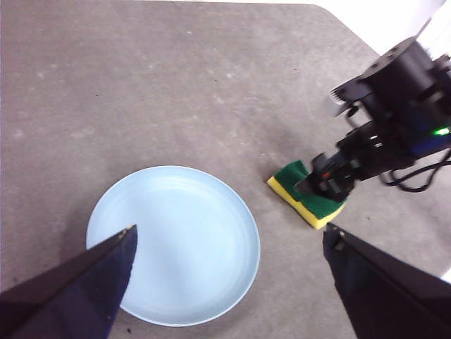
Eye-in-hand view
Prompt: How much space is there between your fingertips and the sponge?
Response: 35.7 cm

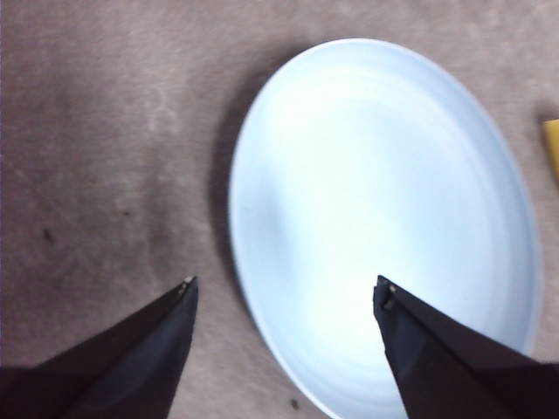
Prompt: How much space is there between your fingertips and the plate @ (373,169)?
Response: 12.3 cm

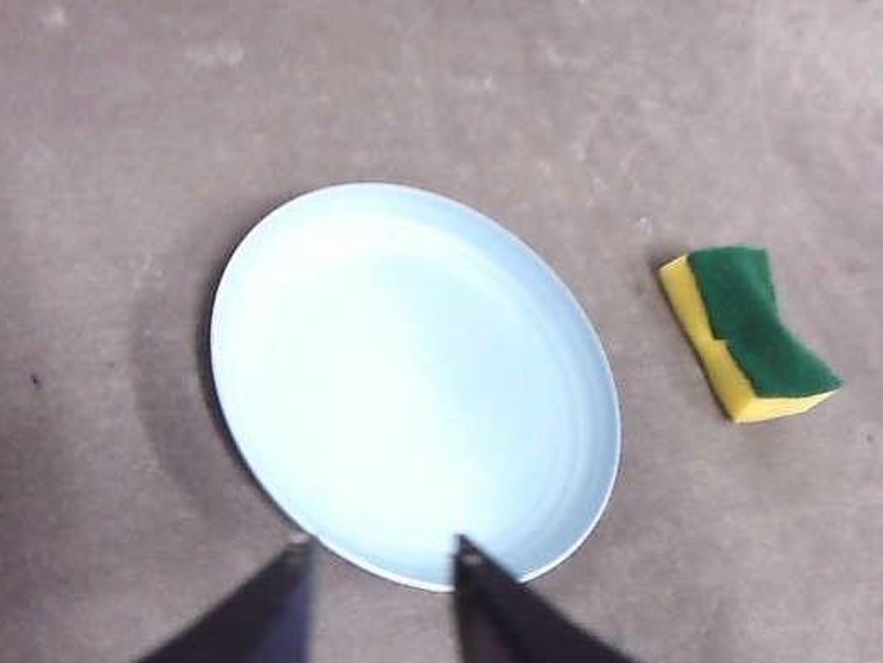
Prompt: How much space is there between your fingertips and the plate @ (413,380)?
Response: 23.8 cm

